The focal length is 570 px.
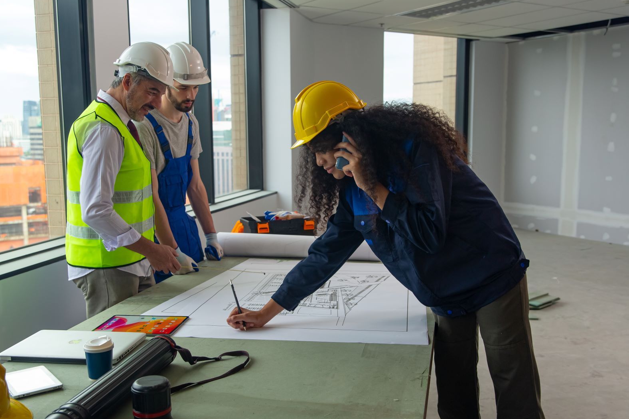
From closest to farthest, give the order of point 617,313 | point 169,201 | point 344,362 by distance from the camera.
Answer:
point 344,362 < point 169,201 < point 617,313

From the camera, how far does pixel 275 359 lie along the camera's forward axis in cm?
140

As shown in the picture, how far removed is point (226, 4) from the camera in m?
5.53

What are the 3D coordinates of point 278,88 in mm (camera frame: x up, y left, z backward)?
(1267, 383, -6025)

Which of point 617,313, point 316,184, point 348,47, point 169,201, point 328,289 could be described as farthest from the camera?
point 348,47

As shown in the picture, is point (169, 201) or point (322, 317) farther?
point (169, 201)

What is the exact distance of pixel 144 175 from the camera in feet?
7.05

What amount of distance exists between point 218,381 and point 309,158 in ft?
2.25

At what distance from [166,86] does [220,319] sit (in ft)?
3.14

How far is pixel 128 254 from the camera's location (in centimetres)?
209

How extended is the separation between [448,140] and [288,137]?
4.63 metres

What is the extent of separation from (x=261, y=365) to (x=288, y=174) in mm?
4925

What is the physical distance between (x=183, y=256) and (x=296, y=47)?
4251 mm

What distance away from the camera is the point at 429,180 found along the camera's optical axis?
1.41 m

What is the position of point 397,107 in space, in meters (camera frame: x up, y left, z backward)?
(0.28, -0.23, -1.57)

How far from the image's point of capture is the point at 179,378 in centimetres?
129

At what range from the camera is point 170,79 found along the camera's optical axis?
2198 millimetres

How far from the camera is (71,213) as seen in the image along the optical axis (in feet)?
6.85

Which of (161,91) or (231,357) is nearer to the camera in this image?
(231,357)

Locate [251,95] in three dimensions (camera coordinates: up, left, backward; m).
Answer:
(1.21, 0.67, -6.06)

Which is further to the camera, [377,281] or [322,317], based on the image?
[377,281]

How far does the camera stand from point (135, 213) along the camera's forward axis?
2.12 meters

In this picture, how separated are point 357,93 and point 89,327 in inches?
227
